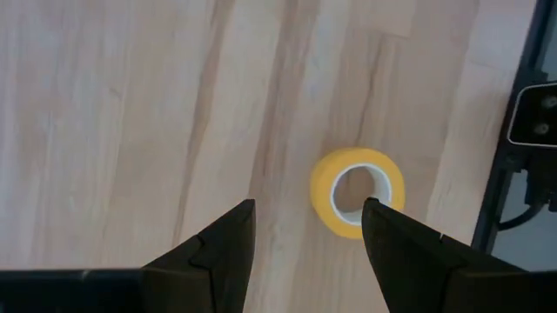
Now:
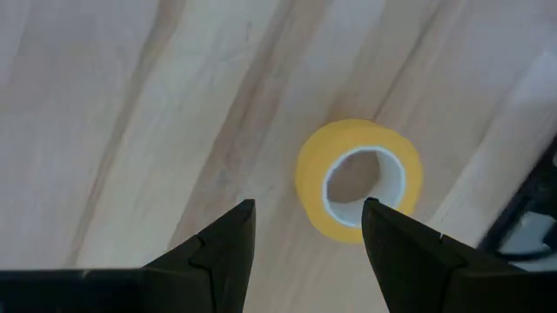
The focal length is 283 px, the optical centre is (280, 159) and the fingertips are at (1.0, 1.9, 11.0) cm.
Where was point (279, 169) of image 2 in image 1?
[299, 197]
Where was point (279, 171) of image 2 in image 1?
[299, 198]
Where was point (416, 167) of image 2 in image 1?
[396, 172]
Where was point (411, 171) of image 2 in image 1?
[393, 177]
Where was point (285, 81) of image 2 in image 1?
[287, 135]
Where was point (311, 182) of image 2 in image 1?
[321, 198]
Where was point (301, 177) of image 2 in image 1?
[314, 198]
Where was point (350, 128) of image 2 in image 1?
[340, 154]
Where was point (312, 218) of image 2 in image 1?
[328, 225]
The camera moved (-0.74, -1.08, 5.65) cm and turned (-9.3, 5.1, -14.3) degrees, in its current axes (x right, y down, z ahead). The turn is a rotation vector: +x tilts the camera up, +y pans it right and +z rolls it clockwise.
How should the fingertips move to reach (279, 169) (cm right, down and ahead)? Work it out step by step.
Match in image 1: (299, 197)
Lens distortion: small
Without the rotation = (299, 197) rotated by (9.3, -5.1, 14.3) degrees = (270, 152)
Parallax in y = 152 - 169 = -17 px
Pixels from centre = 152 - 159 = -7 px
Depth = (focal length · move down - pixels from centre · move ahead) / parallax = (283 · (-1.08) - (-7) · 5.65) / (-17) = (-305.64 - (-39.55)) / (-17) = -266.09 / (-17) = 15.7 cm
Right of the camera = (x - centre x) · depth / focal length = (279 - 280) · 15.7 / 283 = -0.1 cm
Down from the camera = (y - centre y) · depth / focal length = (169 - 159) · 15.7 / 283 = 0.6 cm
From the fingertips = (right, down, depth) - fingertips = (-0.1, 0.6, 15.7) - (1.0, 1.9, 11.0) = (-1.1, -1.3, 4.7) cm
If I closed now, would that point be between the fingertips? no
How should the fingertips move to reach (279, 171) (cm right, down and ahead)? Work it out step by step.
Match in image 1: (299, 198)
Lens distortion: small
Without the rotation = (299, 198) rotated by (9.3, -5.1, 14.3) degrees = (269, 153)
Parallax in y = 153 - 171 = -18 px
Pixels from centre = 153 - 159 = -6 px
Depth = (focal length · move down - pixels from centre · move ahead) / parallax = (283 · (-1.08) - (-6) · 5.65) / (-18) = (-305.64 - (-33.9)) / (-18) = -271.74 / (-18) = 15.1 cm
Right of the camera = (x - centre x) · depth / focal length = (279 - 280) · 15.1 / 283 = -0.1 cm
Down from the camera = (y - centre y) · depth / focal length = (171 - 159) · 15.1 / 283 = 0.6 cm
From the fingertips = (right, down, depth) - fingertips = (-0.1, 0.6, 15.1) - (1.0, 1.9, 11.0) = (-1.1, -1.3, 4.1) cm
If I closed now, would that point be between the fingertips? no
